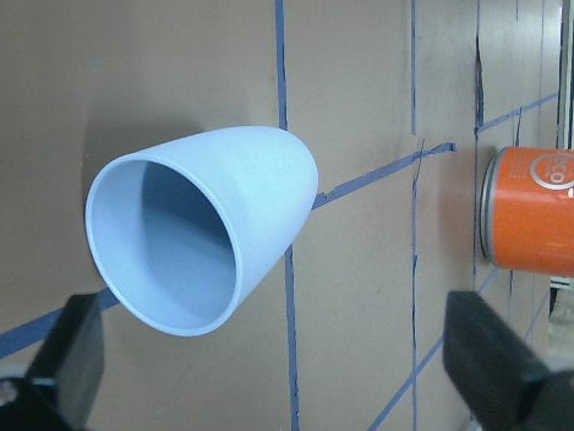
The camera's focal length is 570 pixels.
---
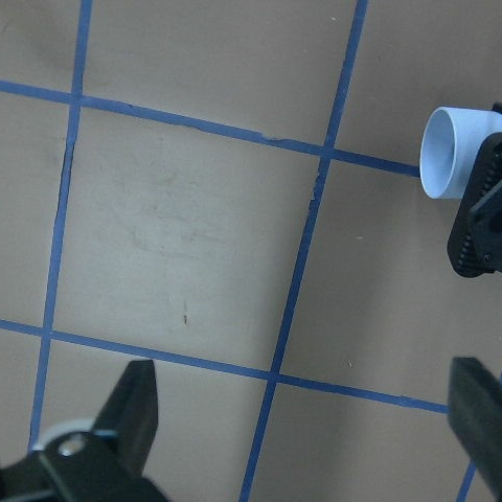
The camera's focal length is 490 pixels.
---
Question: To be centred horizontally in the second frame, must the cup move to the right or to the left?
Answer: Left

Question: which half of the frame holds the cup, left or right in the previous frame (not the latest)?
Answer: Left

